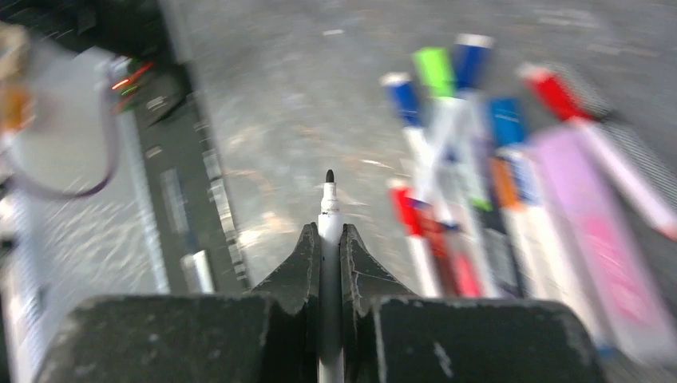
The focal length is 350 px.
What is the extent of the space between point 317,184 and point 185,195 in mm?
167

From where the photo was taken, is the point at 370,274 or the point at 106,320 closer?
the point at 106,320

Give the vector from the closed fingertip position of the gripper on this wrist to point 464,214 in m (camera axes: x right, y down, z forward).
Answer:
(0.080, -0.003, 0.064)

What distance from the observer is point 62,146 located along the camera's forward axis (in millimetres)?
516

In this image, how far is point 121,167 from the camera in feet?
1.403

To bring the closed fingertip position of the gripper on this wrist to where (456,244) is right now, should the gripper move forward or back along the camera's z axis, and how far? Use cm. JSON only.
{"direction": "forward", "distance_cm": 6.9}

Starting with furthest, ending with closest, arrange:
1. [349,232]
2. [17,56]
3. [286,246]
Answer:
1. [17,56]
2. [286,246]
3. [349,232]

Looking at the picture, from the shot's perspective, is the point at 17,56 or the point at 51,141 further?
the point at 17,56

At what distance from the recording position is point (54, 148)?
531 millimetres

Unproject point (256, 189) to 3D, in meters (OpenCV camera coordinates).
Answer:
(-0.072, -0.003, 0.312)

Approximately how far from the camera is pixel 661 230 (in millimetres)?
169

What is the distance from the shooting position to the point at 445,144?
0.219m

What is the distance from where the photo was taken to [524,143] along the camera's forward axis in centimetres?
19.3

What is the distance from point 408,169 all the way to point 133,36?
12.59 inches

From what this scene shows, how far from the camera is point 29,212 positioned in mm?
574

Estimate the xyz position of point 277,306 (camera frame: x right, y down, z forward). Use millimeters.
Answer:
(-6, 12, 37)

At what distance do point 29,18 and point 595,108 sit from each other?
0.419 meters

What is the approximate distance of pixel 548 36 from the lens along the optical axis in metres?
0.198

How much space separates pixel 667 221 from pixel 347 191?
181mm

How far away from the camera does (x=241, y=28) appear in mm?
329

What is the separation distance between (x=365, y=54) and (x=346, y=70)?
0.060 feet

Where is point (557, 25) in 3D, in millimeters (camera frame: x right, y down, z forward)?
(126, -95, 196)

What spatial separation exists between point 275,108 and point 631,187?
0.824 ft

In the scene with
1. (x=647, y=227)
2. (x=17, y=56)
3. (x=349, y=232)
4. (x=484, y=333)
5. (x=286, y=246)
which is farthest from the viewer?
(x=17, y=56)

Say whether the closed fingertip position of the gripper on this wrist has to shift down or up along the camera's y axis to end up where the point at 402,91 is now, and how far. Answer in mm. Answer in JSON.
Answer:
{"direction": "up", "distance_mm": 84}

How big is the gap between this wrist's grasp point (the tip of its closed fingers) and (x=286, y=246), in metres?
0.152

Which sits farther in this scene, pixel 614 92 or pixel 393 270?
pixel 393 270
